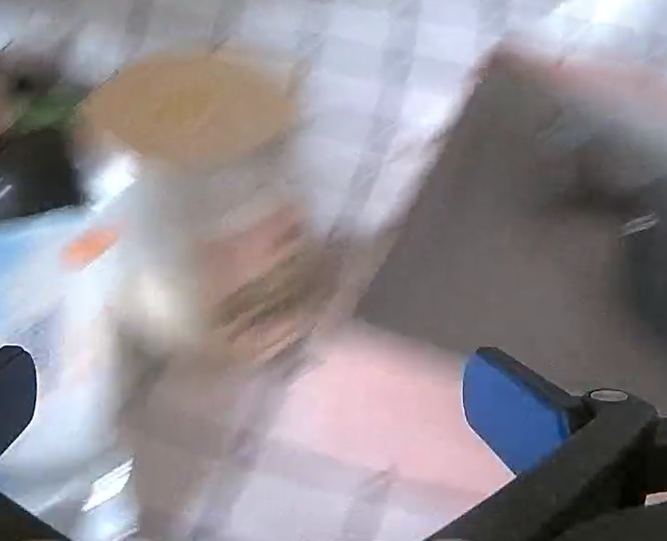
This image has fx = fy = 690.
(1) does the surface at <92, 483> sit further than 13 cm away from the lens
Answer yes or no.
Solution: yes
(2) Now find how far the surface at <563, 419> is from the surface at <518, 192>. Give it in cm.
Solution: 21 cm
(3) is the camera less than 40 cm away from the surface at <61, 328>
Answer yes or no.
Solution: yes
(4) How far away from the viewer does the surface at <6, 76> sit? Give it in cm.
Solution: 35 cm
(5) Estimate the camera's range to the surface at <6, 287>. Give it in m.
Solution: 0.25 m
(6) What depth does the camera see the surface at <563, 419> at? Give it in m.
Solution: 0.10 m
